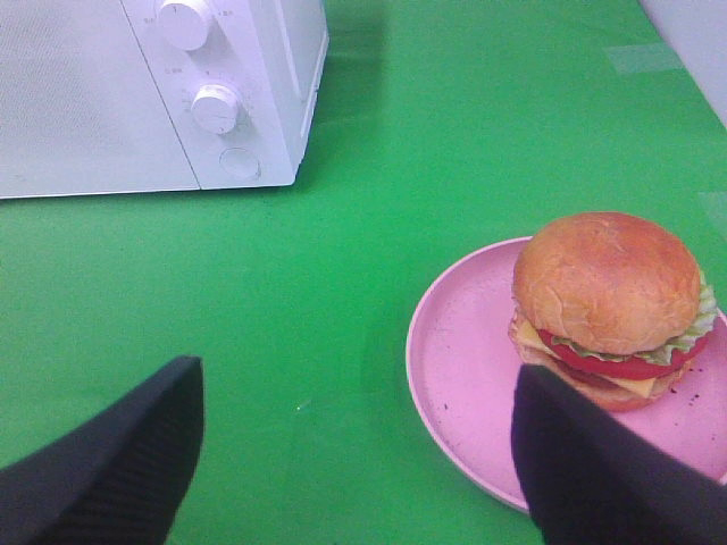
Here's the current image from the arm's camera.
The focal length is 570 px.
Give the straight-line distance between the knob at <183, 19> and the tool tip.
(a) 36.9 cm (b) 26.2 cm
(a)
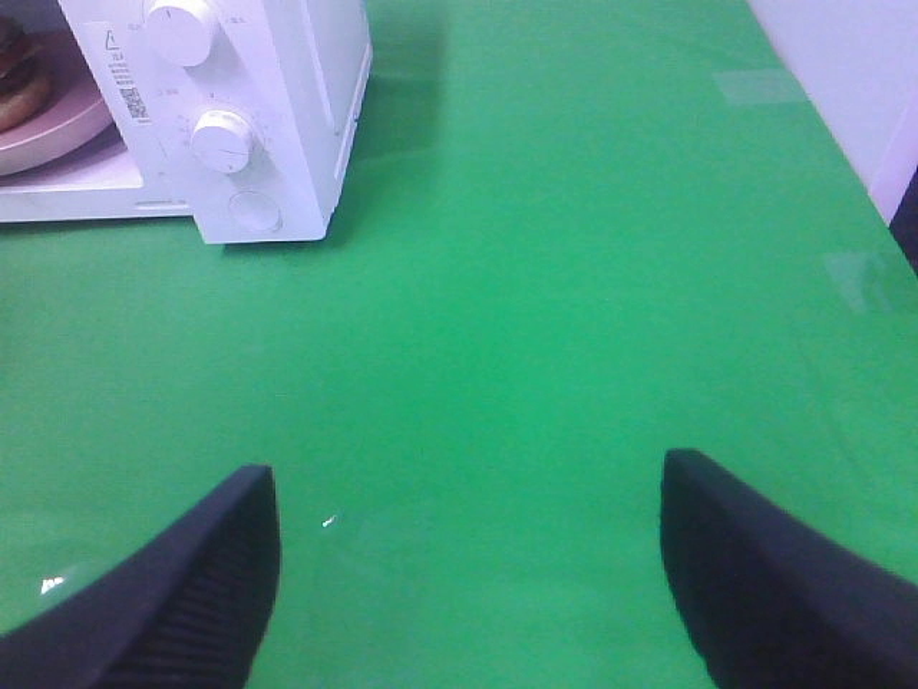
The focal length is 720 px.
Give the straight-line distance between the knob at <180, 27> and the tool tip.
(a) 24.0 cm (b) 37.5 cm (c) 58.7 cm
(b)
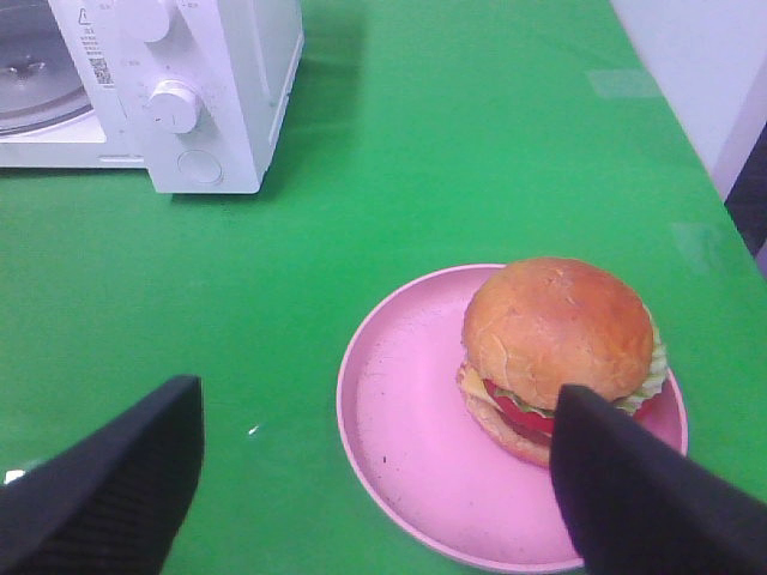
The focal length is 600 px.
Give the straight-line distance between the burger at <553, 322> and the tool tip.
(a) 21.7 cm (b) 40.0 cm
(a)
